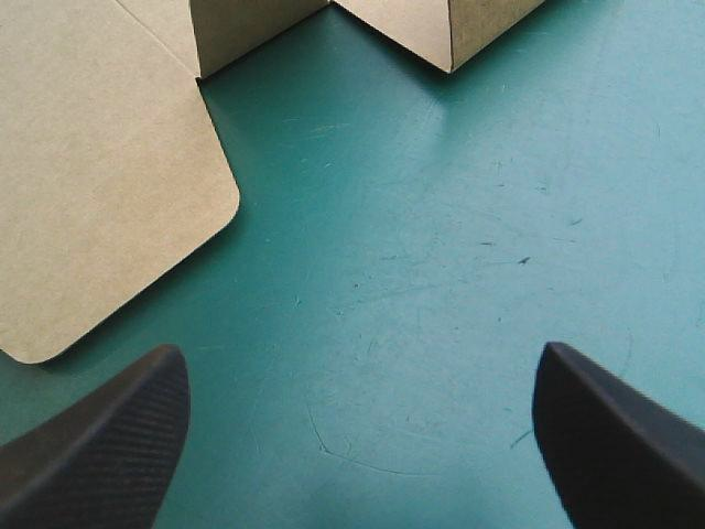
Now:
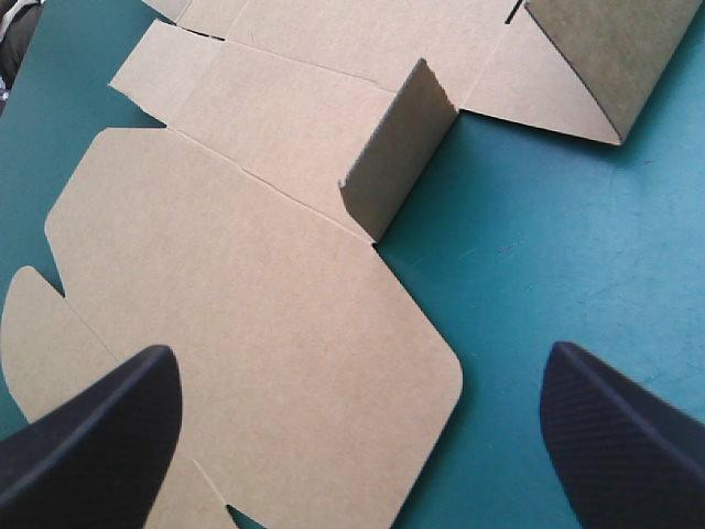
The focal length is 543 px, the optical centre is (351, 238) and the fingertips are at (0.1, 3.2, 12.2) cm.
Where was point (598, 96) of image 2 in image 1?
[452, 14]
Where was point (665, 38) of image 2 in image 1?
[516, 4]
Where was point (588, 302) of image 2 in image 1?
[372, 188]
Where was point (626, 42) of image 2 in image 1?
out of view
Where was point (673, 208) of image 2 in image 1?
[466, 140]
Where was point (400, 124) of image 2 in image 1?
out of view
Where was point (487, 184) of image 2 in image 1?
[328, 71]
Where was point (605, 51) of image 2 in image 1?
out of view
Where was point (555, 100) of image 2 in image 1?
[414, 24]
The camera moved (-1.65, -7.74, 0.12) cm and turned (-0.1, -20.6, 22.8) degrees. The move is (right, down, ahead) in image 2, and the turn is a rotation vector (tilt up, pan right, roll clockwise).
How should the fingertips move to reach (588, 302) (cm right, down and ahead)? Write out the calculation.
In image 1: (372, 188)
Lens distortion: small
Corrected for the turn = (372, 188) rotated by (0.1, 20.6, -22.8) degrees = (550, 138)
Parallax in y = 138 - 302 = -164 px
Pixels from centre = 138 - 238 = -100 px
Depth = (focal length · move down - pixels from centre · move ahead) / parallax = (543 · (-7.74) - (-100) · 0.12) / (-164) = (-4202.82 - (-12)) / (-164) = -4190.82 / (-164) = 25.6 cm
Right of the camera = (x - centre x) · depth / focal length = (588 - 351) · 25.6 / 543 = 11.2 cm
Down from the camera = (y - centre y) · depth / focal length = (302 - 238) · 25.6 / 543 = 3.0 cm
From the fingertips = (right, down, depth) - fingertips = (11.2, 3.0, 25.6) - (0.1, 3.2, 12.2) = (11.1, -0.2, 13.4) cm
Between the fingers? no
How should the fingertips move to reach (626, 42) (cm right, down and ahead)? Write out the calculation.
In image 1: out of view, so can't triangulate
Estimated depth ≈ 25.8 cm
Right of the camera ≈ 12.9 cm
Down from the camera ≈ -9.2 cm
From the fingertips = (right, down, depth) - fingertips = (12.9, -9.2, 25.8) - (0.1, 3.2, 12.2) = (12.8, -12.4, 13.6) cm
Between the fingers? no
